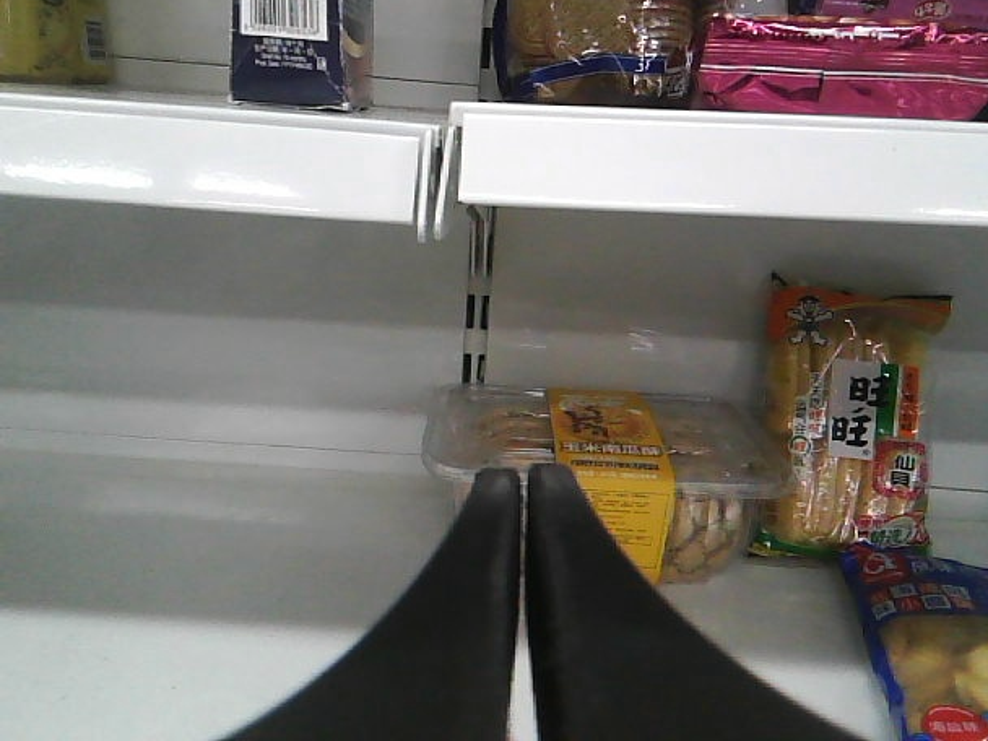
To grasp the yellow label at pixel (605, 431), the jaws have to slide right.
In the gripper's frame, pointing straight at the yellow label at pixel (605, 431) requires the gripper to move down.
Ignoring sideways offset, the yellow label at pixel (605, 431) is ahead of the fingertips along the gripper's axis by 0.385 metres.
